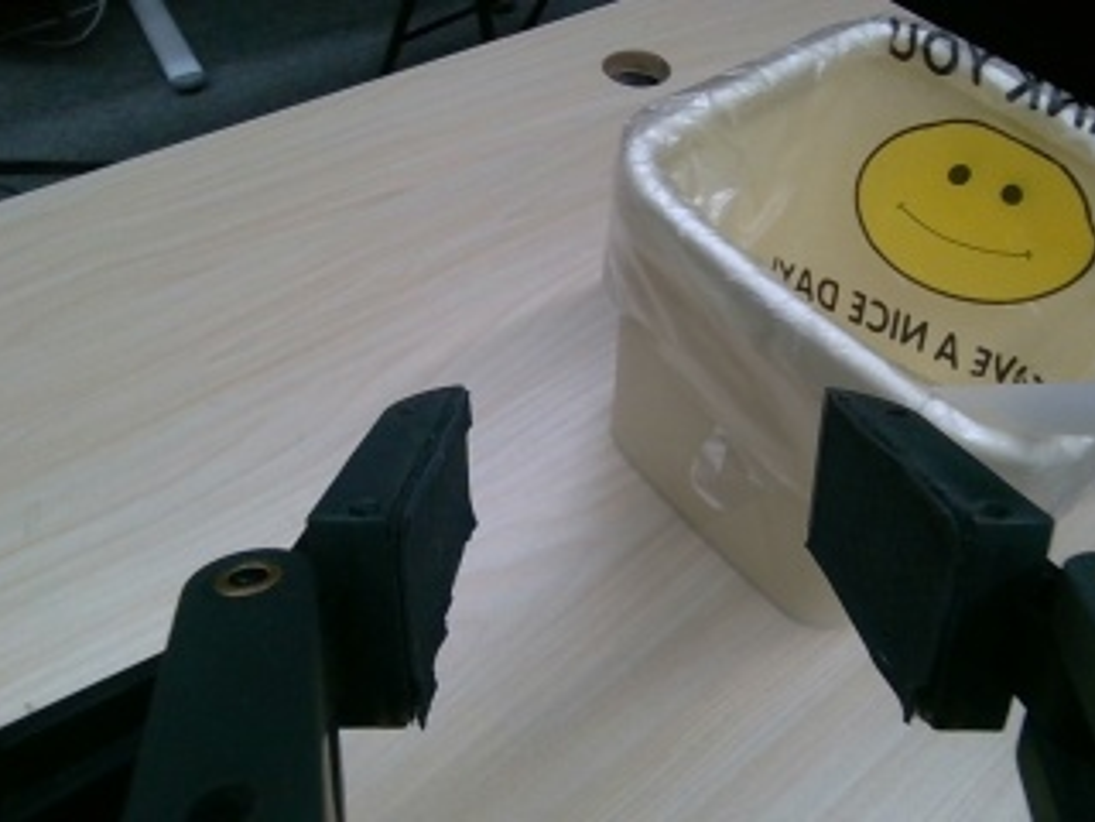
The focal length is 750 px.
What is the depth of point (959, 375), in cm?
31.5
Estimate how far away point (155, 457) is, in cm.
32.7
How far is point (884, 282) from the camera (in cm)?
32.2
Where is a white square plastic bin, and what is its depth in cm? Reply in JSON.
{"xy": [901, 231], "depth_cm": 31.3}
